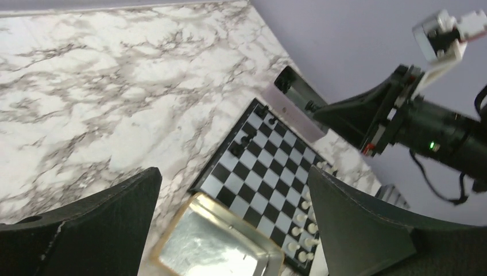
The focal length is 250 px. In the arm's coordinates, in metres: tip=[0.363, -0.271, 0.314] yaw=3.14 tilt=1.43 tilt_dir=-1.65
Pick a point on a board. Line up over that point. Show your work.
Board: pixel (252, 177)
Where the gripper would land: (143, 241)
Gap right in the image ~ 0.182 m
Gap up in the image ~ 0.128 m
Image right, in the arm's axes = (cos(yaw), sin(yaw)) = (cos(3.14), sin(3.14)) = (-1.000, 0.002)
Image up, in the arm's axes = (-sin(yaw), cos(yaw)) = (-0.002, -1.000)
Move = gap right * image right + gap up * image up = 0.182 * (-1.000, 0.002) + 0.128 * (-0.002, -1.000) = (-0.182, -0.128) m
Goal = tip + move = (0.363, -0.271) + (-0.182, -0.128) = (0.181, -0.399) m
Length of the move = sqrt((-0.182)**2 + (-0.128)**2) = 0.223 m
Already lined up (within 0.02 m)? 0.223 >= 0.02, so no
